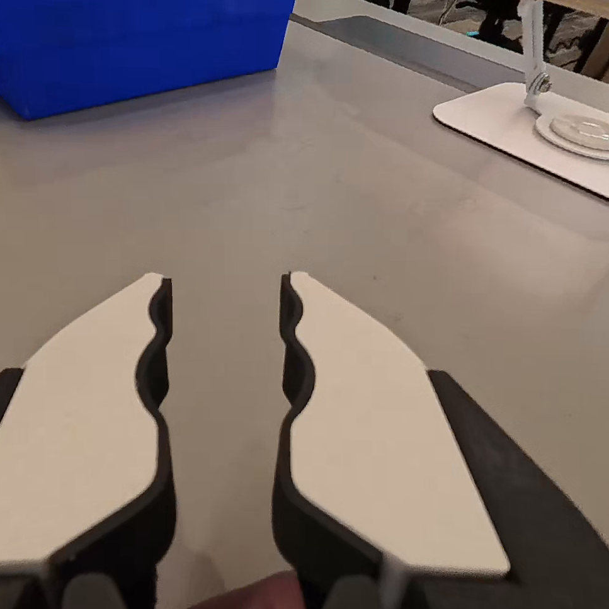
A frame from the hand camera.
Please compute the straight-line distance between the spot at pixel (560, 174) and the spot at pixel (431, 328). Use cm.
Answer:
Looks like 23cm.
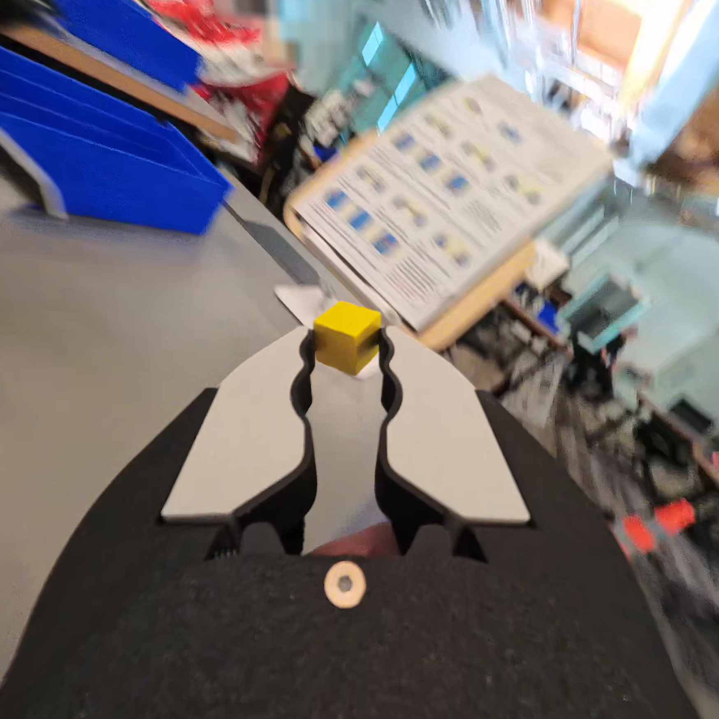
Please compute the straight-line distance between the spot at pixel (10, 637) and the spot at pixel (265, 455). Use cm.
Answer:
Looks like 22cm.
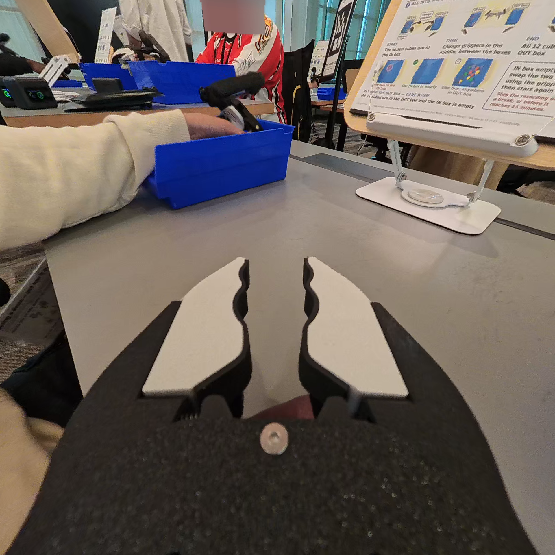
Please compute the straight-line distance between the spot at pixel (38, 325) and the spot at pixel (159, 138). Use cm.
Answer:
Looks like 54cm.
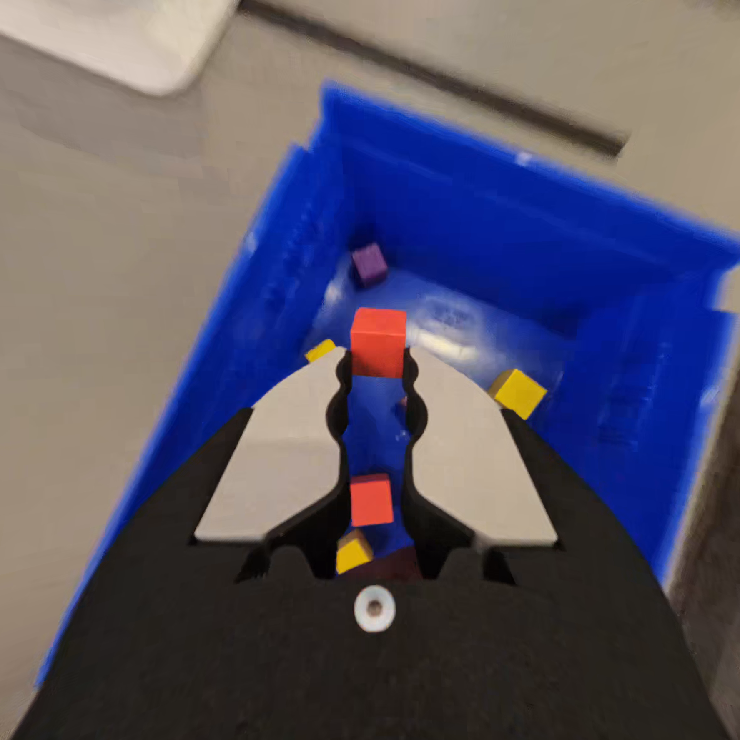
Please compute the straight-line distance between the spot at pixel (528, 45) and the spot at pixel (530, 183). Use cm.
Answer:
Looks like 22cm.
